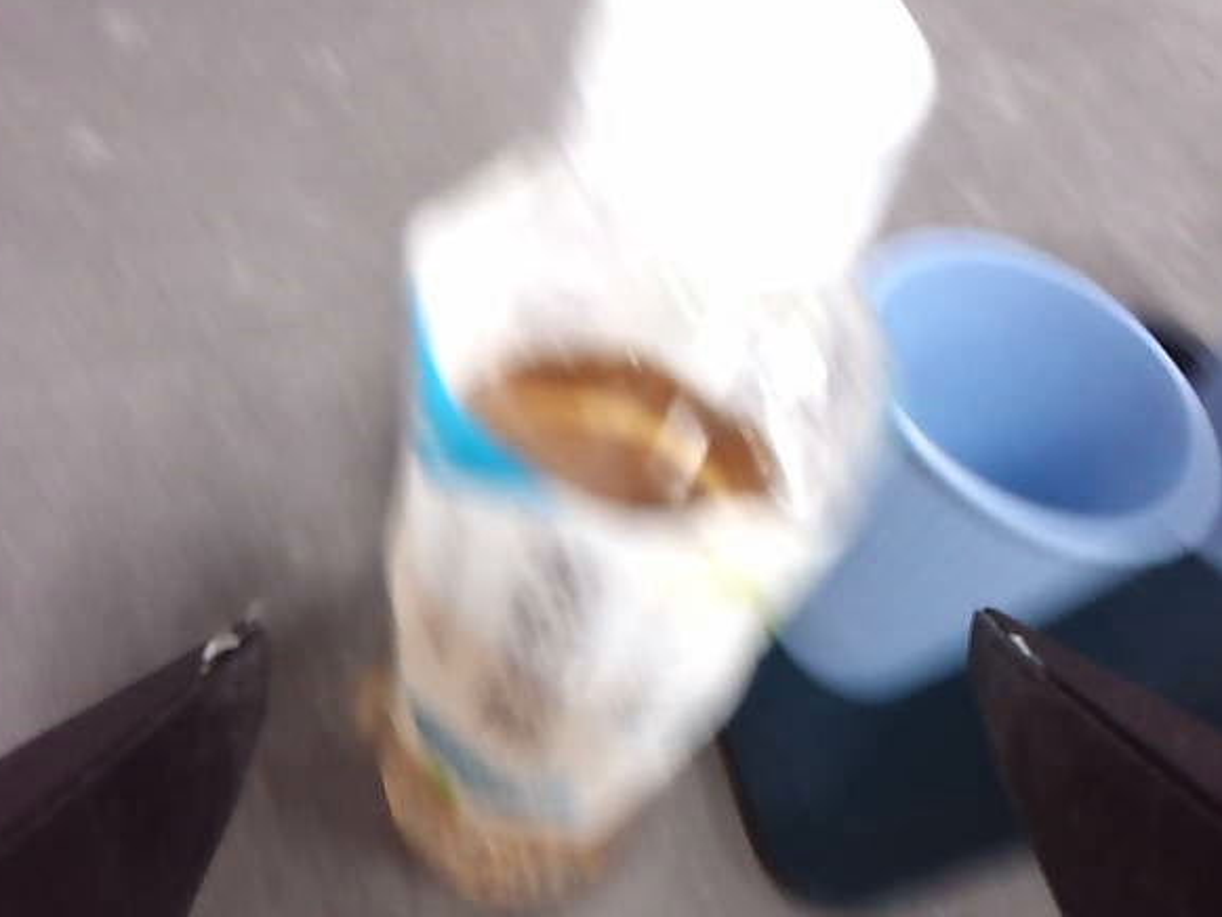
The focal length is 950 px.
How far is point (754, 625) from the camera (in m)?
0.127
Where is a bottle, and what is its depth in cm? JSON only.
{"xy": [646, 360], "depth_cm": 10.3}
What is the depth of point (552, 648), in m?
0.126
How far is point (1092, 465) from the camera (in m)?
0.245
